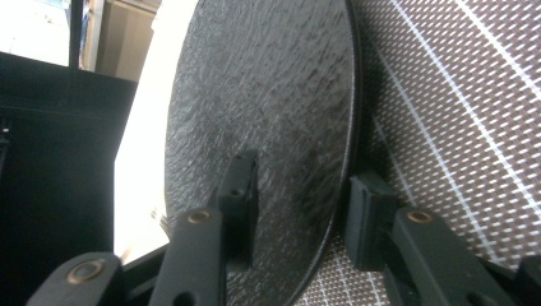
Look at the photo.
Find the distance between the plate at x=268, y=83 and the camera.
Close to 5.2 inches.
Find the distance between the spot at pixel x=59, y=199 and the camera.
Close to 48.4 inches.
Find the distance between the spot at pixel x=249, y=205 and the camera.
Close to 3.0 inches.
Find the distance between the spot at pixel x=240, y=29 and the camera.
Close to 6.6 inches.
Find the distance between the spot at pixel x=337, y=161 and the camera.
Close to 3.0 inches.
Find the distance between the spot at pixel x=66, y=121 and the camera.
Close to 54.1 inches.
